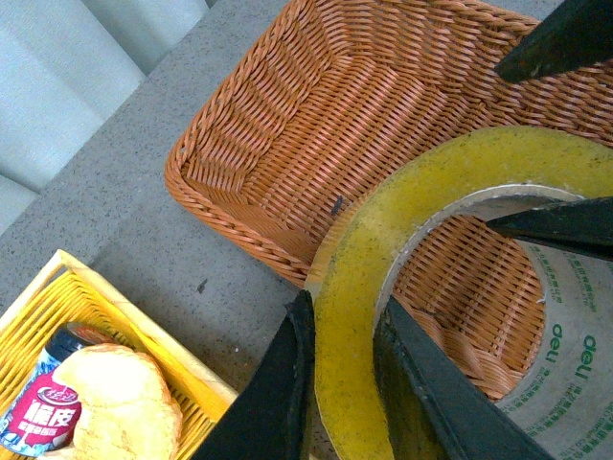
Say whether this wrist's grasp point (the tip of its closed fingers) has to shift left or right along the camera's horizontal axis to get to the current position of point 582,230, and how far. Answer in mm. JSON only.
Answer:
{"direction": "right", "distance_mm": 54}

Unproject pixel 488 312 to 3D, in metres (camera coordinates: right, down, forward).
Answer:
(0.121, 0.051, 0.251)

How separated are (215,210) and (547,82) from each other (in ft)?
0.813

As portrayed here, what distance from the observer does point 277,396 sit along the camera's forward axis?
6.5 cm

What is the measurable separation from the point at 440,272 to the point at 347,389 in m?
0.194

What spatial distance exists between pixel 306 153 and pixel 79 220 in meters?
0.222

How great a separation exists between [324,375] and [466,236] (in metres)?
0.214

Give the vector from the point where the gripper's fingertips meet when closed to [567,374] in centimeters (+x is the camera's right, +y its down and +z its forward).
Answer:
(7.5, 2.7, 2.1)

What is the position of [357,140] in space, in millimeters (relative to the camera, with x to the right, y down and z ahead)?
(42, -78, 312)

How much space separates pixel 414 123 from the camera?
1.011ft

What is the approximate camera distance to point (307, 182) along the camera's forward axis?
0.308m

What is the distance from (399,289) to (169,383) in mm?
178

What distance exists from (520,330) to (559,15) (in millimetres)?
205

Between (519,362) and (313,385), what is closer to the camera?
(313,385)

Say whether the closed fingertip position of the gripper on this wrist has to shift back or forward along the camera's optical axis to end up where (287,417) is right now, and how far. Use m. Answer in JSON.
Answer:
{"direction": "back", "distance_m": 0.040}

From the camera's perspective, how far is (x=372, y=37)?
1.062ft

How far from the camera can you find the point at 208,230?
324 millimetres

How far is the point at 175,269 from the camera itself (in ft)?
1.043

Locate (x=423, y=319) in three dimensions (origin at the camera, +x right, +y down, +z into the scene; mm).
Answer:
(77, 55, 250)

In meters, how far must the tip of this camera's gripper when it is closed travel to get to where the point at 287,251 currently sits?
0.139

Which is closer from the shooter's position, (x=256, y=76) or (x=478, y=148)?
(x=478, y=148)

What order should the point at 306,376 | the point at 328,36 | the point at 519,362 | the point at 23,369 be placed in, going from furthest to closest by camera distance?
the point at 328,36 → the point at 23,369 → the point at 519,362 → the point at 306,376

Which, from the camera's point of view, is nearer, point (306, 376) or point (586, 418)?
point (306, 376)

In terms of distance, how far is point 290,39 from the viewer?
307 mm

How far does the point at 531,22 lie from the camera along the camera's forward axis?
0.253 m

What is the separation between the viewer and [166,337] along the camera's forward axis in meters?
0.232

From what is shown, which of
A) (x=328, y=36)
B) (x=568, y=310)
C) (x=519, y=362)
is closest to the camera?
(x=568, y=310)
